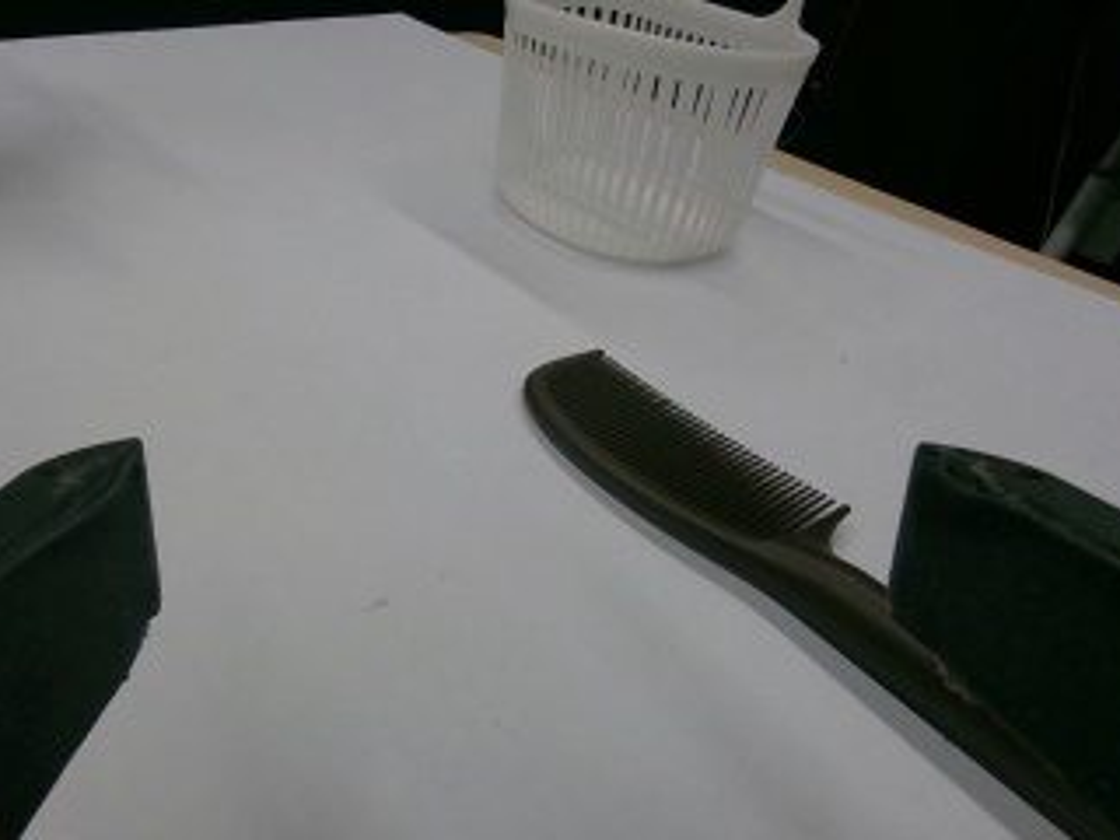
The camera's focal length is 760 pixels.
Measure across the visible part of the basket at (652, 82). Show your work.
Actual size: about 12.1 cm
Opposite edges: (502, 131), (778, 131)
Size in the image = 778 - 502 = 276 px
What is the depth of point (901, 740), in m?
0.174
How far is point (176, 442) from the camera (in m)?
0.229
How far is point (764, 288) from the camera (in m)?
0.339
